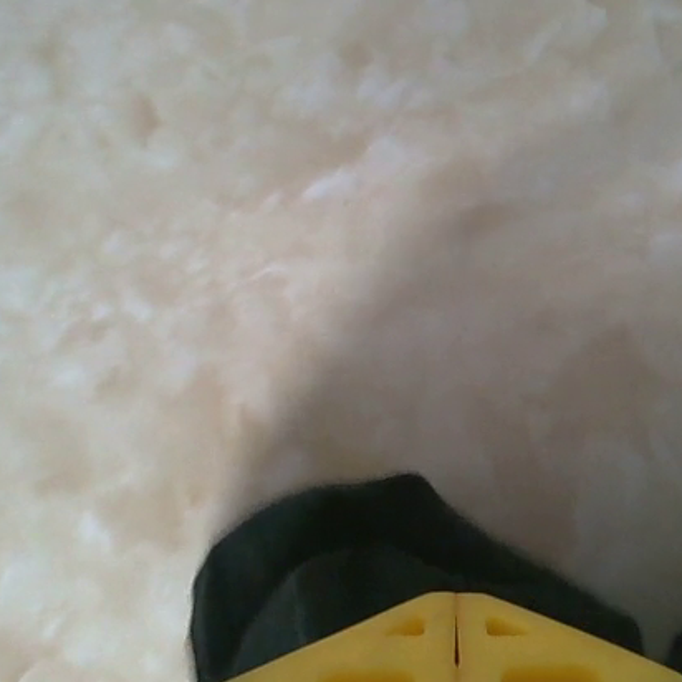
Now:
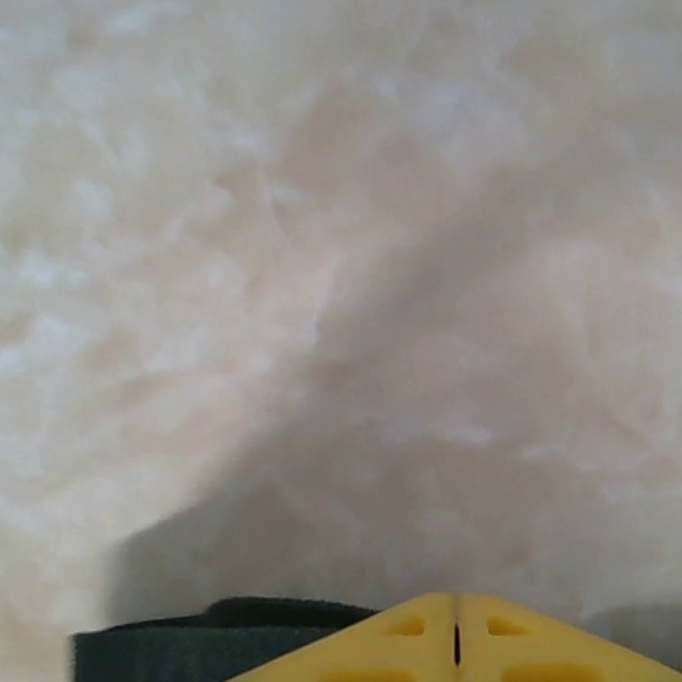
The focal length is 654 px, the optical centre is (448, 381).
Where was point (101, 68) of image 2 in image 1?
out of view
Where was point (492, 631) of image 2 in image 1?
on the gripper
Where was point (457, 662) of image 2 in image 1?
on the gripper
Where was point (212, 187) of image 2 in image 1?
[585, 4]
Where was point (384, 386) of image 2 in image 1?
out of view
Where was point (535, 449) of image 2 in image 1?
out of view
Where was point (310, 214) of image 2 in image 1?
out of view
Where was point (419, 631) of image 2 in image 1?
on the gripper
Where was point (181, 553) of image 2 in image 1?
[514, 393]
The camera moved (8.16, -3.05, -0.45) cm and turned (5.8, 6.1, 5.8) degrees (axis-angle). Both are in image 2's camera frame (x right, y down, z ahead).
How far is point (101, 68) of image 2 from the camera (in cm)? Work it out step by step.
Same point in image 1: out of view, so can't triangulate
Estimated depth ≈ 20.7 cm
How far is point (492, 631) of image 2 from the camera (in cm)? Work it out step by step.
Same point in image 1: it moves with the camera, so can't triangulate
Estimated depth ≈ 8.0 cm
